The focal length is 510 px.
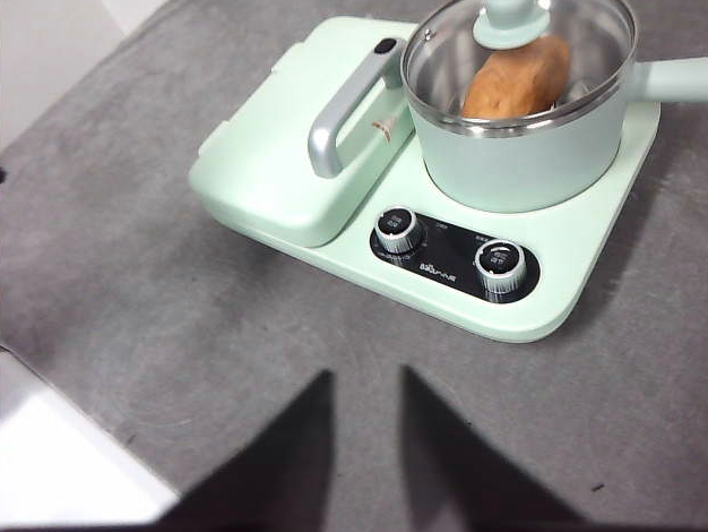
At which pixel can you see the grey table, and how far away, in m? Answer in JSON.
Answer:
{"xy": [164, 277], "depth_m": 0.533}

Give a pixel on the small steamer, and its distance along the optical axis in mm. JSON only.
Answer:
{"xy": [525, 163], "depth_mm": 338}

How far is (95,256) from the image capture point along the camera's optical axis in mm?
584

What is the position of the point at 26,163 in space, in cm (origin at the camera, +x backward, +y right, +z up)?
(-73.9, -46.7, 14.6)

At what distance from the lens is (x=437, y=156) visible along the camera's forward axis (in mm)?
378

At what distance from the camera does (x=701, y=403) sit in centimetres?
32.5

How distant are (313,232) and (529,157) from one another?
169 millimetres

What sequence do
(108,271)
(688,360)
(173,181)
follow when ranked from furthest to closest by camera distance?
(173,181)
(108,271)
(688,360)

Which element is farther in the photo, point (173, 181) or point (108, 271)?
point (173, 181)

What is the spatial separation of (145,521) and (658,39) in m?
0.64

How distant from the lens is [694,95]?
326 millimetres

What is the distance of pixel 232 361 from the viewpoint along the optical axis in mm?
451

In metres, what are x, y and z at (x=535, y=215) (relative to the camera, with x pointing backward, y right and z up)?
(-0.374, 0.134, 0.037)

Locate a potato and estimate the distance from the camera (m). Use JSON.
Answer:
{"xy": [516, 79], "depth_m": 0.344}

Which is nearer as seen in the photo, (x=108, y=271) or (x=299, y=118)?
(x=299, y=118)

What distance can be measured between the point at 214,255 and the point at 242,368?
0.458 ft

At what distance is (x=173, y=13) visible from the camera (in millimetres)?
870

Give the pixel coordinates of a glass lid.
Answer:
(581, 61)

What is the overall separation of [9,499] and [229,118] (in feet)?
1.52

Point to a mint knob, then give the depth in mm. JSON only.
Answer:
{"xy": [512, 16], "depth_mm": 319}

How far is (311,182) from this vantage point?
415mm

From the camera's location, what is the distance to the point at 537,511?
68mm
